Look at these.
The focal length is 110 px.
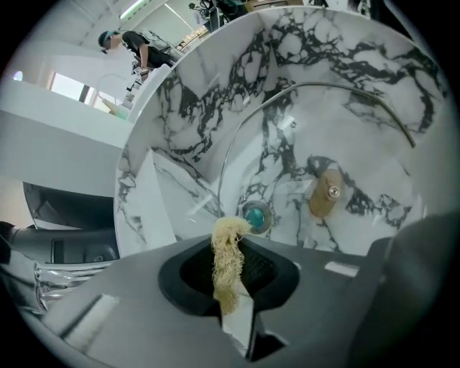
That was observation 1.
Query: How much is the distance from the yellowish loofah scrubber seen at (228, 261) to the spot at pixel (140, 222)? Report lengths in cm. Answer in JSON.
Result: {"result_cm": 15.6}
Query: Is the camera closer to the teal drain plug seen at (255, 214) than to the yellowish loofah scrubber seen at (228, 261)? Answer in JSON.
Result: {"result": false}
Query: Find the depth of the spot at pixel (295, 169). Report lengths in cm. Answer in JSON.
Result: {"result_cm": 16.4}
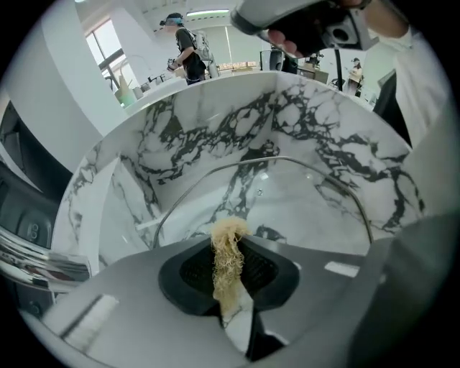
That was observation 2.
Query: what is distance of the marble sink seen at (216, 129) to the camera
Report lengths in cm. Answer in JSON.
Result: {"result_cm": 20.3}
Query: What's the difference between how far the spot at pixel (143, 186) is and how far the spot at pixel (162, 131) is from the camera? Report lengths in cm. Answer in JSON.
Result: {"result_cm": 2.6}
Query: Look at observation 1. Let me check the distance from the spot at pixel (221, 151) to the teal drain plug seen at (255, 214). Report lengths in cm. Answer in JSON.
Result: {"result_cm": 16.1}
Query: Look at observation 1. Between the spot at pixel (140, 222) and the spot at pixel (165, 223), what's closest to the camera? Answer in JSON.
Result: {"result": "spot at pixel (165, 223)"}
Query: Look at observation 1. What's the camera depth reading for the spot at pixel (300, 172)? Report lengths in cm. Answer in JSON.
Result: {"result_cm": 15.9}
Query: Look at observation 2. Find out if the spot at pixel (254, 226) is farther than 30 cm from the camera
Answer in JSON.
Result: {"result": false}
